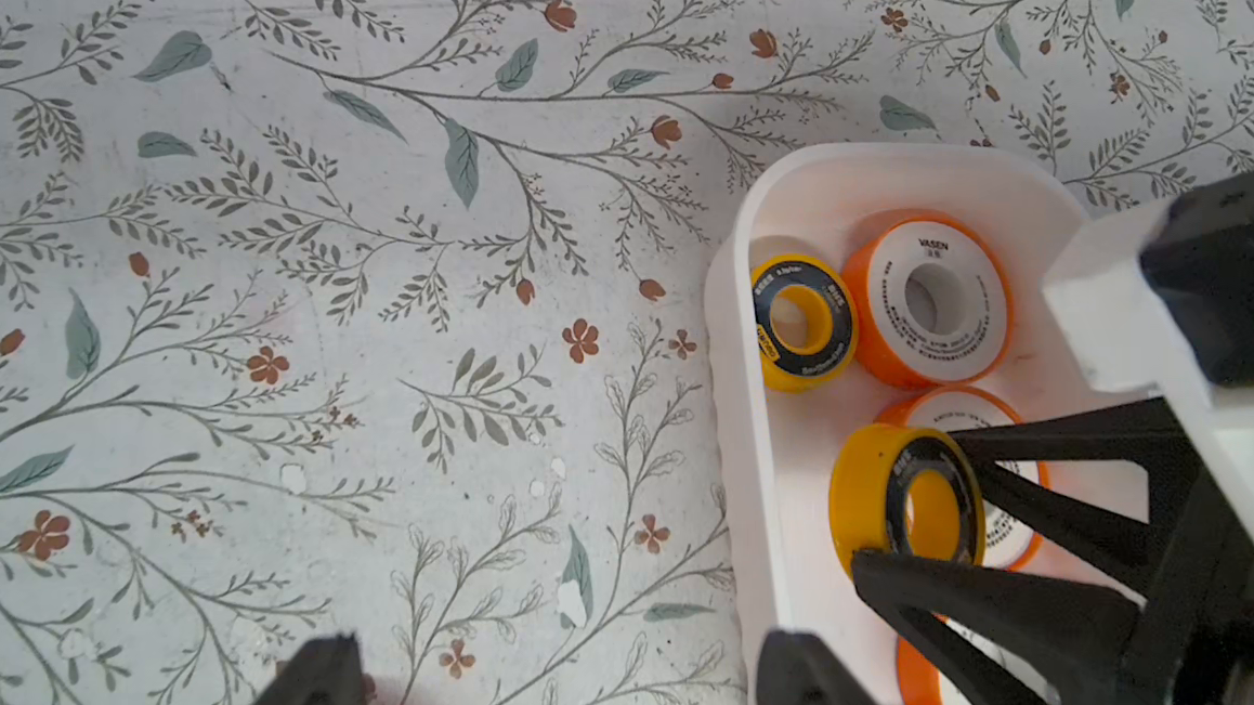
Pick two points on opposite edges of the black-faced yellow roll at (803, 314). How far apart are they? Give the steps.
Actual size ~ 5.3 cm
Endpoints: (794, 255), (815, 385)
Size in the image = sqrt((815 - 794)**2 + (385 - 255)**2) = 132 px
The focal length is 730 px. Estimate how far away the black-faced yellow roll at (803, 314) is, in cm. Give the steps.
Depth = focal length * actual size / size in the image = 730 * 5.3 / 132 = 29.3 cm
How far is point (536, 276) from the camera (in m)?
0.312
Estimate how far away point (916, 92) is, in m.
0.373
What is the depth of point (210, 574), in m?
0.260
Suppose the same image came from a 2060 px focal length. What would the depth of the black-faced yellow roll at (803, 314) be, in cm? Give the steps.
Depth = focal length * actual size / size in the image = 2060 * 5.3 / 132 = 82.7 cm
